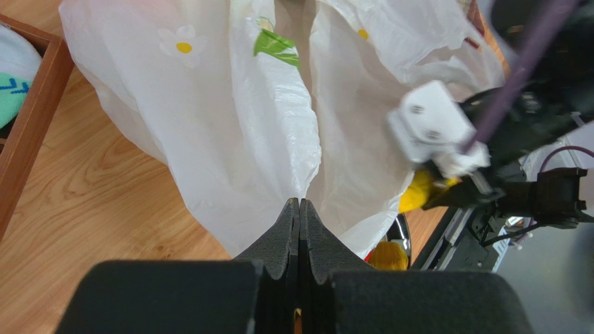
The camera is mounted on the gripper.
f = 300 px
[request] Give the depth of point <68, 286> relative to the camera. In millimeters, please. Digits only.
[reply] 264
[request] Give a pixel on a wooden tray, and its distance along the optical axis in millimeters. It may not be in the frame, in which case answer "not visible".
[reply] <35, 132>, 241 millimetres
